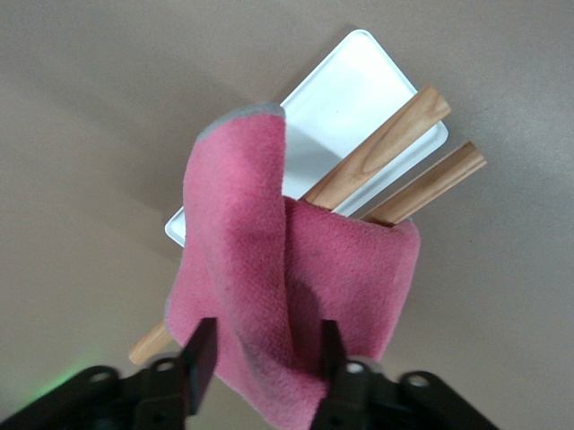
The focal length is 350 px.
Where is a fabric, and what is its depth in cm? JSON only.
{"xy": [273, 264], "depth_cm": 14.0}
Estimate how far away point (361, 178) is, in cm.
15.5
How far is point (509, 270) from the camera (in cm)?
32.2
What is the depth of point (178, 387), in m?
0.101
